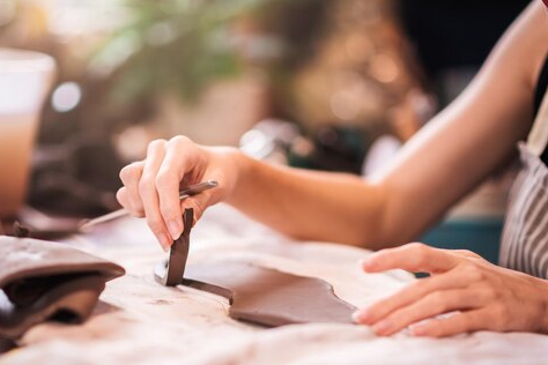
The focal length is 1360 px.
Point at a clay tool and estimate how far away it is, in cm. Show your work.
Location: (125, 211)
Edge pixels: (78, 228), (217, 183)
Size in pixels = sqrt((217 - 78)^2 + (228 - 183)^2) = 146 px
Actual size: about 12.6 cm
Distance = focal length * actual size / size in pixels = 1360 * 12.6 / 146 = 117.4 cm
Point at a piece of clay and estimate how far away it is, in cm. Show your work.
Location: (274, 295)
Edge pixels: (186, 272), (350, 315)
Size in pixels = sqrt((350 - 186)^2 + (315 - 272)^2) = 170 px
Actual size: about 13.7 cm
Distance = focal length * actual size / size in pixels = 1360 * 13.7 / 170 = 109.6 cm
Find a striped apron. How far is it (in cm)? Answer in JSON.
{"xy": [547, 201], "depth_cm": 131.0}
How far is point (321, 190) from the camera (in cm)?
141.2
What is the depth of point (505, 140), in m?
1.451
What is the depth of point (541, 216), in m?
1.311
